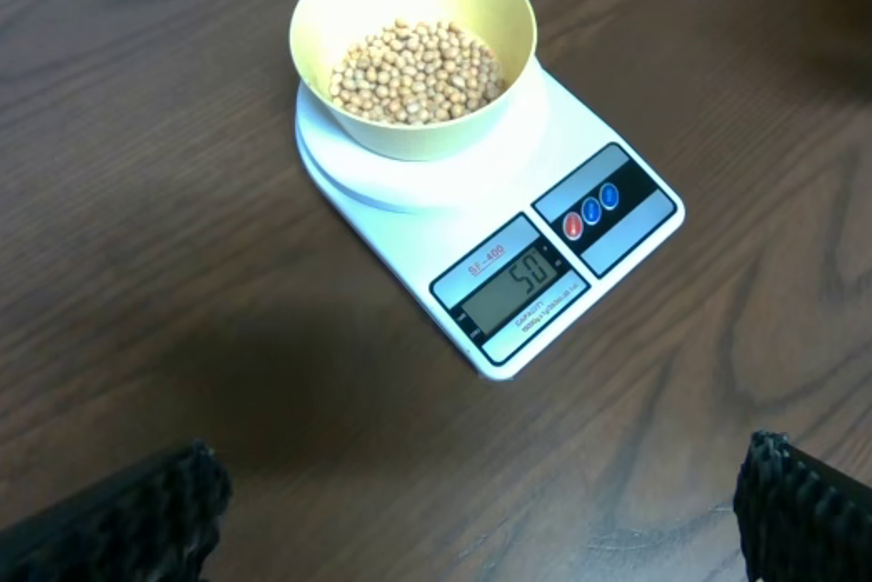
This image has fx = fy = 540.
**Question:** From the wrist camera view, is the bowl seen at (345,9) on the gripper's left side? Yes or no?
**Answer:** Yes.

**Question:** Lateral shift needed to align the end effector with the red button seen at (572,220), in m? Round it.
**Answer:** Right by 0.05 meters.

**Question:** How much up-down offset separates the bowl from the TCP's approach line in the tool frame, in m? Round it.
**Answer:** Up by 0.08 meters.

**Question:** How far does the hand need to go straight ahead to be even with the display, in m? Round it.
**Answer:** 0.18 meters.

**Question:** Tell me whether the blue button seen at (609,192) is left or right of the end effector.
**Answer:** Right.

**Question:** Is the gap between the fingertips and the scale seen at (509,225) smaller than 0.091 meters? Yes or no?
**Answer:** No.

